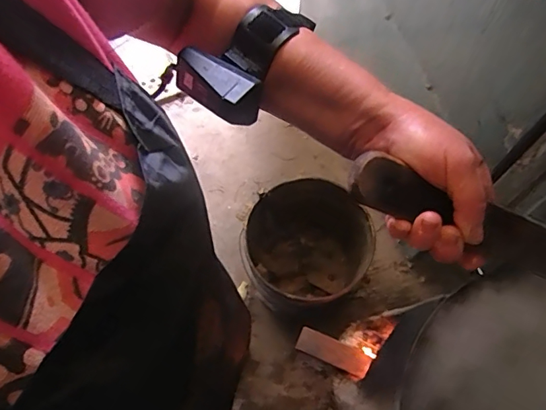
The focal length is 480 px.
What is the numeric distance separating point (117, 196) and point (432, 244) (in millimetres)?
197

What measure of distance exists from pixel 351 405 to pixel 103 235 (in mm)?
783

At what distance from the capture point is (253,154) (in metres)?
1.521

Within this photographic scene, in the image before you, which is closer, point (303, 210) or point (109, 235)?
point (109, 235)

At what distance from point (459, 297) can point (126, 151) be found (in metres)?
0.572

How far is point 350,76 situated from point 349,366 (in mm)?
763

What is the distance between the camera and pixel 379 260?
4.455ft

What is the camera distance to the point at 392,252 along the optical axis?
4.464ft

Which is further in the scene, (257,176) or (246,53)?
(257,176)

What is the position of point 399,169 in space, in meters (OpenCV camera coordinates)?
(0.079, -0.022, 0.296)

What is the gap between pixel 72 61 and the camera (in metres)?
0.216

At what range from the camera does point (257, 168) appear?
4.915 feet

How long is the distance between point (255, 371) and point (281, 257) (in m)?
0.309

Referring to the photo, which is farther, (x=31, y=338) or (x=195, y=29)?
(x=195, y=29)

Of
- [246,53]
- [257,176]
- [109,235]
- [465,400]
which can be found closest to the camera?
[109,235]

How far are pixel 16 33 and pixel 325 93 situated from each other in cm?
19.7

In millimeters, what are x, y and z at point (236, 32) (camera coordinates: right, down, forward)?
(-27, -126, 346)

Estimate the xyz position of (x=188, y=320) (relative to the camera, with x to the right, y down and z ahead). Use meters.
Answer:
(-0.139, 0.190, 0.783)

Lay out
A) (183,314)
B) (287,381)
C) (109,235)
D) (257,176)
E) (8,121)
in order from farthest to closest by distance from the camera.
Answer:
(257,176) > (287,381) > (183,314) > (109,235) > (8,121)

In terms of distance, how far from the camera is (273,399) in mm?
1214

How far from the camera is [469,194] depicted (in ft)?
0.940

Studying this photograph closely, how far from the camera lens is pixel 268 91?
357 millimetres

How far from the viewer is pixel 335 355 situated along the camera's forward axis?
0.968 meters
